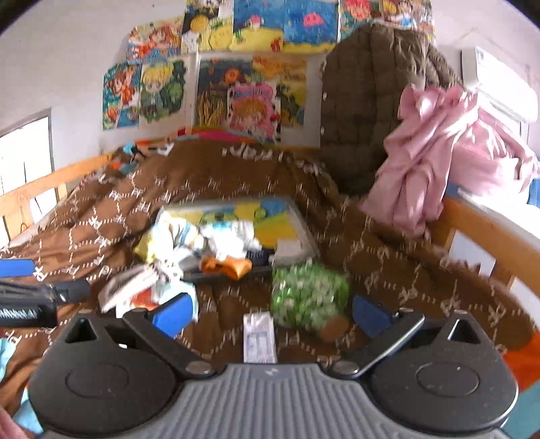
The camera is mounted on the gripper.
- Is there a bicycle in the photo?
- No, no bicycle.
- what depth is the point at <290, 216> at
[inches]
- around 25.6in
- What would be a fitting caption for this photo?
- Gripper over a cluttered patterned bed
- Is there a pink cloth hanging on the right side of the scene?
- Yes, a pink cloth hangs on the right side.
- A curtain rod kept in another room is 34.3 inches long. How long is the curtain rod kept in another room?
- The curtain rod is 34.3 inches long.
